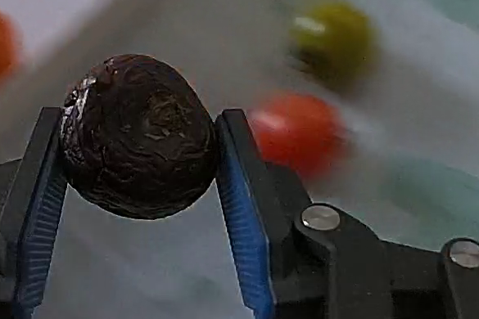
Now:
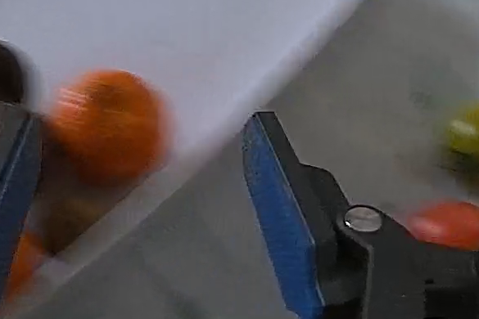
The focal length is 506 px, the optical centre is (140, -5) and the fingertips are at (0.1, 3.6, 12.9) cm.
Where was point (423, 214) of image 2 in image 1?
[264, 108]
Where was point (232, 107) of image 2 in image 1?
[68, 18]
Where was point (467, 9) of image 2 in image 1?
out of view
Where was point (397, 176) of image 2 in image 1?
[249, 78]
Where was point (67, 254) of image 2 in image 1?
out of view
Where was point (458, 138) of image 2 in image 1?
[303, 35]
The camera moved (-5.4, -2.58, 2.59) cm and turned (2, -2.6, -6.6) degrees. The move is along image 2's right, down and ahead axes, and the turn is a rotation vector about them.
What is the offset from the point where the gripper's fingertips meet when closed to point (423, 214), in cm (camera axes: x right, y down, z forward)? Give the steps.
Same point in image 1: (264, 108)
Lens distortion: too large to triangulate
Depth ≈ 14.6 cm
Right of the camera ≈ 10.0 cm
Down from the camera ≈ 7.8 cm
From the fingertips = (right, down, depth) - fingertips = (10.0, 7.8, 14.6) - (0.1, 3.6, 12.9) = (9.9, 4.2, 1.7) cm
Between the fingers? no
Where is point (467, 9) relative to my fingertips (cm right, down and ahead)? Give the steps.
Same point in image 1: out of view, so can't triangulate
Depth ≈ 23.5 cm
Right of the camera ≈ 17.9 cm
Down from the camera ≈ 0.8 cm
From the fingertips = (right, down, depth) - fingertips = (17.9, 0.8, 23.5) - (0.1, 3.6, 12.9) = (17.8, -2.8, 10.6) cm
Between the fingers? no
